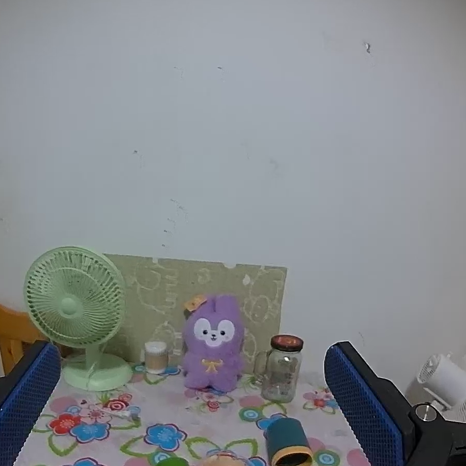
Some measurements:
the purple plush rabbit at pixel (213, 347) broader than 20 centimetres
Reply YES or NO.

NO

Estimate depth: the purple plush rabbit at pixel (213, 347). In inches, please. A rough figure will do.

~27 inches

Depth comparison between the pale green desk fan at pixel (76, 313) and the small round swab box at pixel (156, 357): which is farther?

The small round swab box

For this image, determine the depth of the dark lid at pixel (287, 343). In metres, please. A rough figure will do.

~0.63 metres

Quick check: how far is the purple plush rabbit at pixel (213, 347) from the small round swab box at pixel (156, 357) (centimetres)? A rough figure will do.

~16 centimetres

